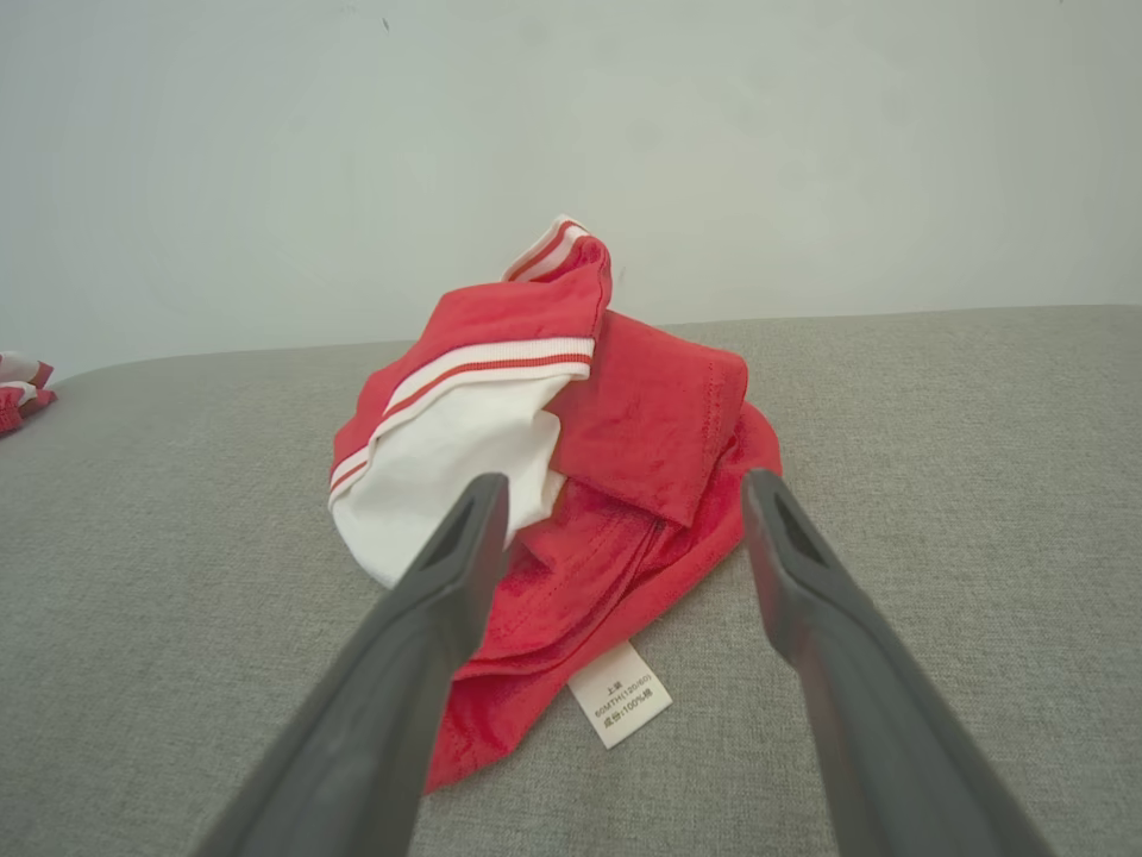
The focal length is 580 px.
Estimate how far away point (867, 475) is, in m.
0.27
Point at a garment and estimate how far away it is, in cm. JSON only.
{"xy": [645, 417], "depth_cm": 21.9}
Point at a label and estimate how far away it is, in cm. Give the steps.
Location: (622, 694)
Edges: (595, 661), (642, 727)
Size in pixels = √((642 − 595)² + (727 − 661)²) = 81 px
Physical size ≈ 2.7 cm
Distance from the camera = focal length × physical size / size in pixels = 580 × 2.7 / 81 = 19.3 cm
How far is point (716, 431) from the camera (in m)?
0.23
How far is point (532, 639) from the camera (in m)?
0.18
